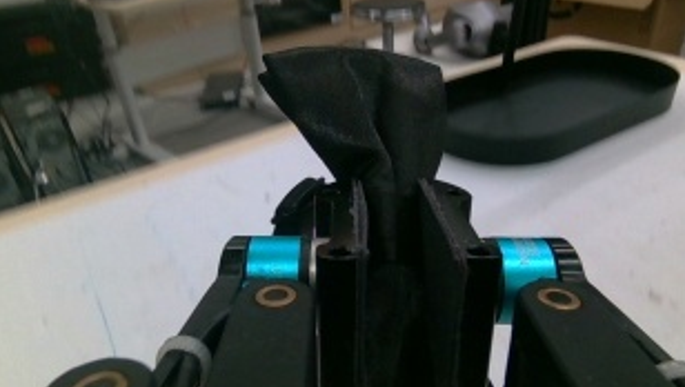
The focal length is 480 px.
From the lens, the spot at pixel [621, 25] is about 1845 millimeters away.
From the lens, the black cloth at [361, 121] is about 114 millimeters away.
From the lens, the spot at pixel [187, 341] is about 69 millimeters away.
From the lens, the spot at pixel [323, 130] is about 113 millimeters away.
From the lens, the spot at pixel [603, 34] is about 1903 millimeters away.
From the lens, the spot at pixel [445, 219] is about 92 millimeters away.
